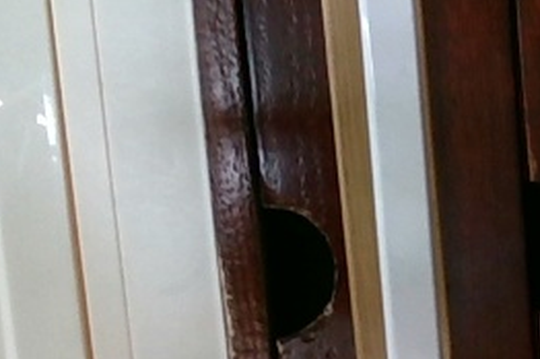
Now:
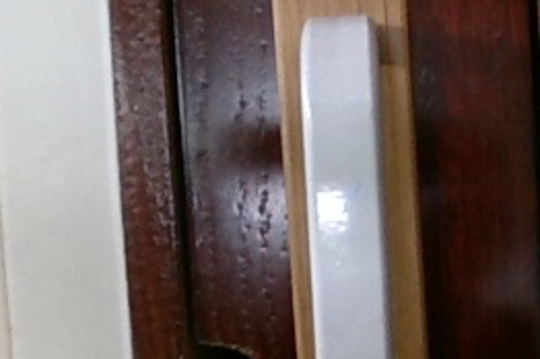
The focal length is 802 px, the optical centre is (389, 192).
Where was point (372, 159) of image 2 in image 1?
[411, 51]
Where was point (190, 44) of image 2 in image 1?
out of view
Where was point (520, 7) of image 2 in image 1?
out of view
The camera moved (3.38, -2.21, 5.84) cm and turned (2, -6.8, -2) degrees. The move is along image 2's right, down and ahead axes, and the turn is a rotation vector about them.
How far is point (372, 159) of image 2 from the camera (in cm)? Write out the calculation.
Same point in image 1: (411, 51)
Lens distortion: small
With the camera's turn undone = (411, 51) rotated by (-2, 6.8, 2) degrees = (511, 81)
Parallax in x = 511 - 372 = 139 px
Pixels from centre = 511 - 389 = 122 px
Depth = (focal length * move right - pixels from centre * move ahead) / parallax = (802 * 3.38 - 122 * 5.84) / 139 = (2710.76 - 712.48) / 139 = 1998.28 / 139 = 14.4 cm
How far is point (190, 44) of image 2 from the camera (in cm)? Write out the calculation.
Same point in image 1: out of view, so can't triangulate
Estimated depth ~ 17.5 cm
